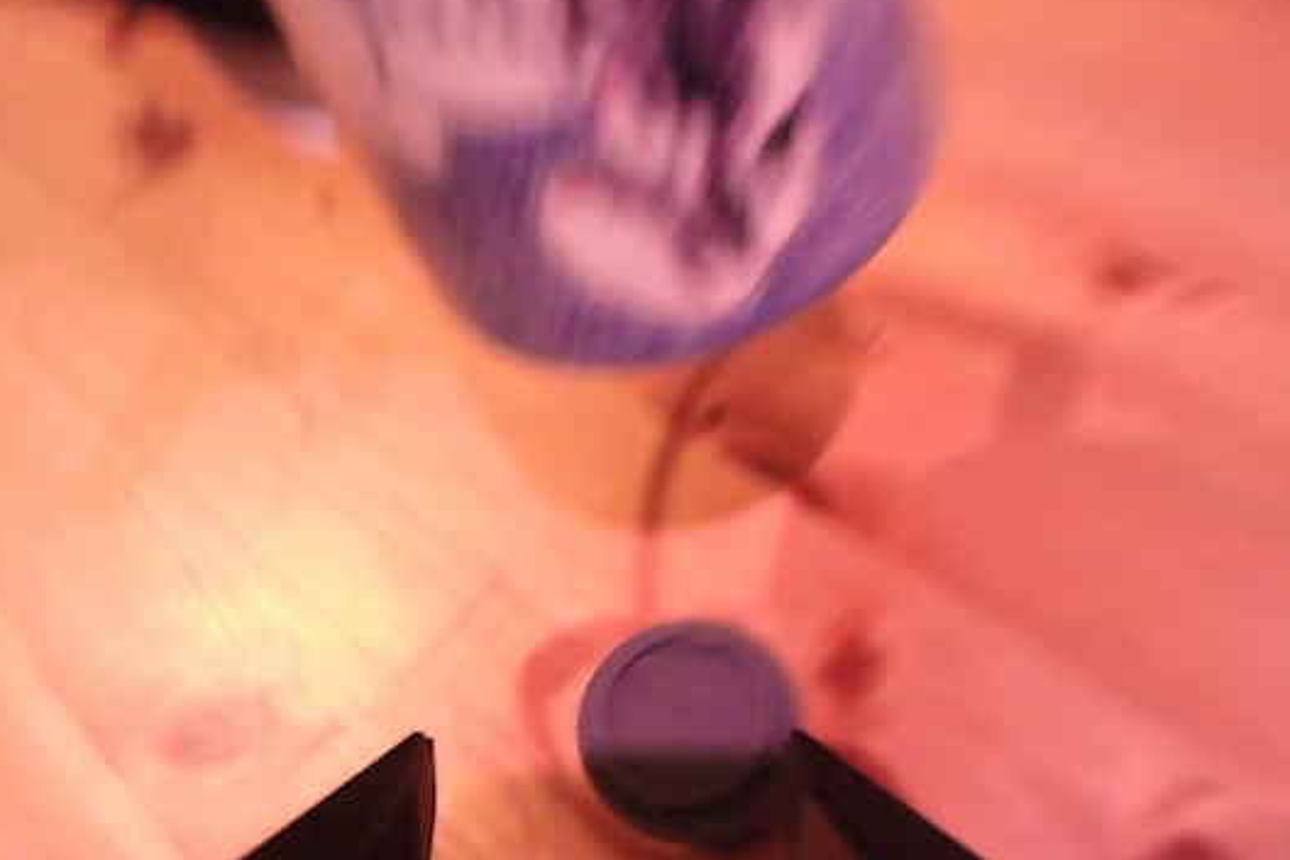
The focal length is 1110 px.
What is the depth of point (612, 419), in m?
0.266
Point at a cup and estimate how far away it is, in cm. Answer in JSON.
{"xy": [599, 140], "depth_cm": 12.4}
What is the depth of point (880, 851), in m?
0.100
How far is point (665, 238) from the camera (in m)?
0.134
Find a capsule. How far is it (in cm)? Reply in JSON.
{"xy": [687, 719], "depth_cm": 18.0}
